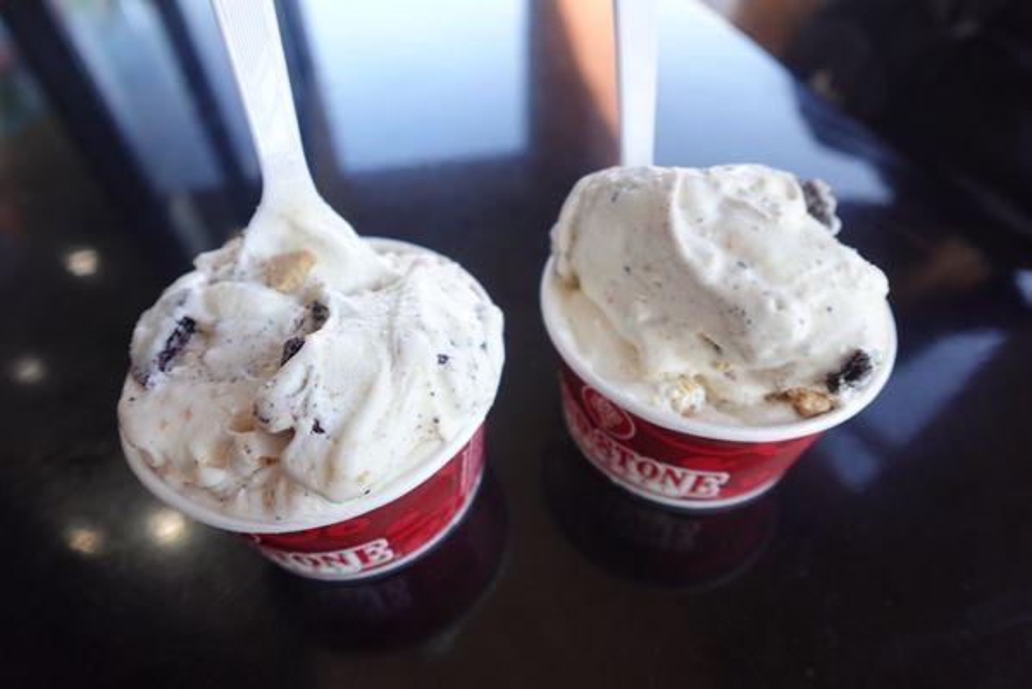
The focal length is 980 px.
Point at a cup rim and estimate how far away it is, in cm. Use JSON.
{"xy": [340, 508], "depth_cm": 22.5}
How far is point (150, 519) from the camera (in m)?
0.29
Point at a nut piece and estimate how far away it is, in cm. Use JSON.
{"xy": [805, 400], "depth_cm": 24.0}
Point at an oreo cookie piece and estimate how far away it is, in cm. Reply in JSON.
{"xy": [167, 350], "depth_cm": 23.9}
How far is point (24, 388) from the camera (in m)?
0.33
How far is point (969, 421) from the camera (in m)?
0.31
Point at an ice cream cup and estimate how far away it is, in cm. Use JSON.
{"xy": [364, 517], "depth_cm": 23.4}
